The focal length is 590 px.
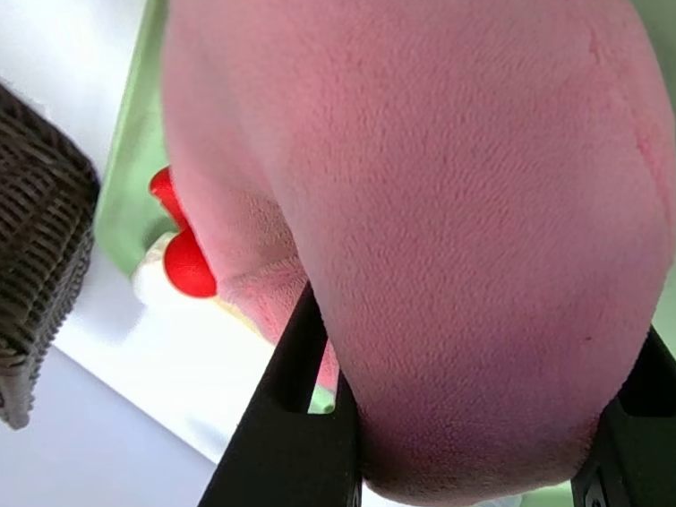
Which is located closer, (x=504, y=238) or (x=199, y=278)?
(x=504, y=238)

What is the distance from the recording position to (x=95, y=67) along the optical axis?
0.246 meters

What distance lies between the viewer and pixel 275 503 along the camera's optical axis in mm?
77

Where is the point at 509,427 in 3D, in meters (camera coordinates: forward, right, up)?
(0.085, 0.026, -0.026)

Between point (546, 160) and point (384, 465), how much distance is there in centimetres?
5.4

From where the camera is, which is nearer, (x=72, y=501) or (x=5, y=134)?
(x=5, y=134)

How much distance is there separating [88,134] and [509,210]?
0.827 feet

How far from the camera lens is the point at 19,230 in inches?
10.32

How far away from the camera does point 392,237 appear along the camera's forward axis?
0.264ft

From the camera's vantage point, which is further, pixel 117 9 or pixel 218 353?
pixel 218 353

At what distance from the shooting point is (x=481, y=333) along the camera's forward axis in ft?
0.264

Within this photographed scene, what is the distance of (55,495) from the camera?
0.669 metres

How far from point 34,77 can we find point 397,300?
248mm

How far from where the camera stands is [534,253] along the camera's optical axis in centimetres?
7.6

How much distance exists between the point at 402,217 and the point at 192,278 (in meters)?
0.157

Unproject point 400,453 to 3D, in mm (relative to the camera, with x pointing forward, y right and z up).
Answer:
(91, 10, -31)

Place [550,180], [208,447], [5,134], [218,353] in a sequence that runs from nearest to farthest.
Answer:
[550,180] < [5,134] < [218,353] < [208,447]

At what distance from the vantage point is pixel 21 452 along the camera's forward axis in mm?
670

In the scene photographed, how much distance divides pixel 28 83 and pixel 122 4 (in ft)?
0.290

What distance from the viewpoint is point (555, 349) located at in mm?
80

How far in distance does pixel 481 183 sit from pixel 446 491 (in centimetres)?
5.1

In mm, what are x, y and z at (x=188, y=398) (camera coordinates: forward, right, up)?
(564, -138, -136)

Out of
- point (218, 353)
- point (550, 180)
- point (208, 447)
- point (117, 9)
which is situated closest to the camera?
point (550, 180)
